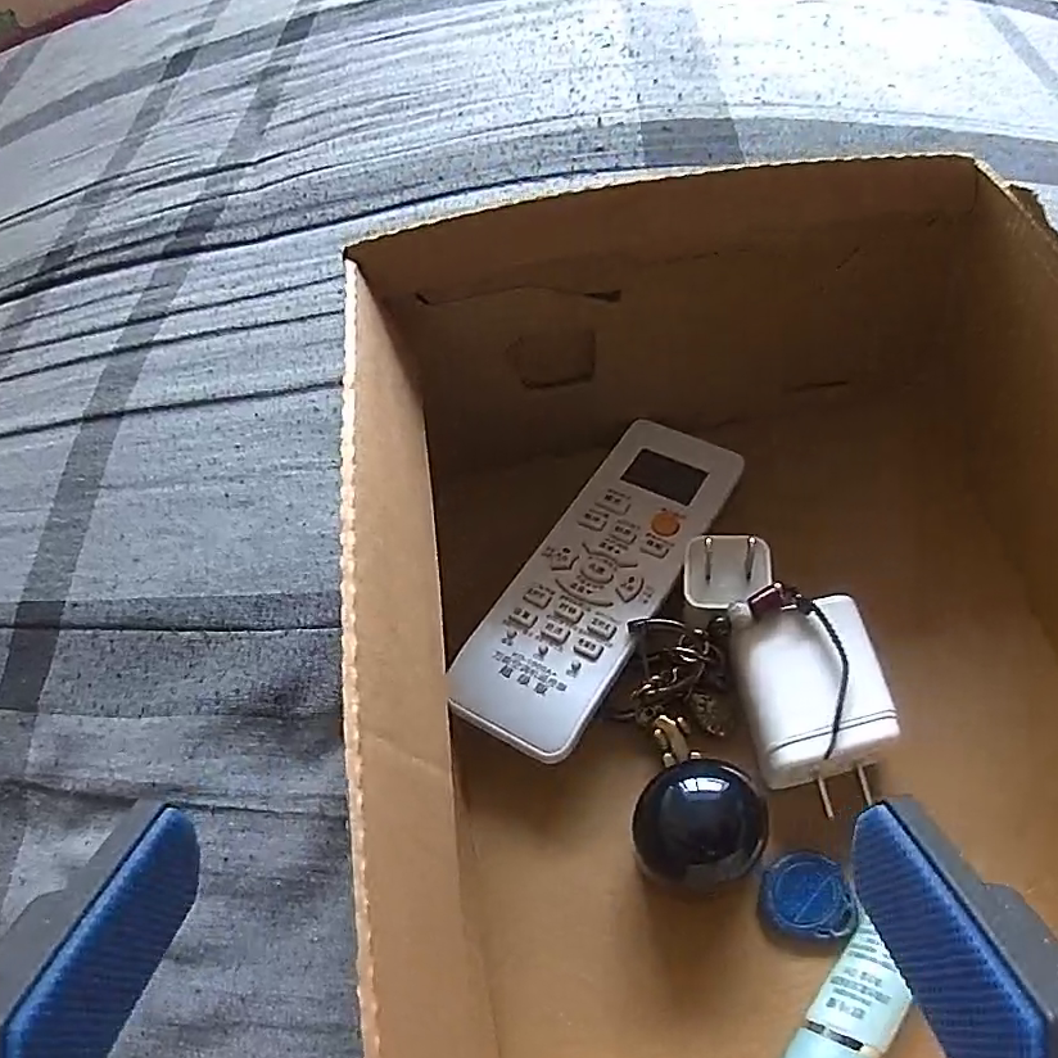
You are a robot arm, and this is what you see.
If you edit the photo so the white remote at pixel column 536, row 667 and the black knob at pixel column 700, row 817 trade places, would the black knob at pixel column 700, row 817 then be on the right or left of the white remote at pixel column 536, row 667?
Left.
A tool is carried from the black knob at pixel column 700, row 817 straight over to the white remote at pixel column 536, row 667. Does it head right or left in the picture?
Left.
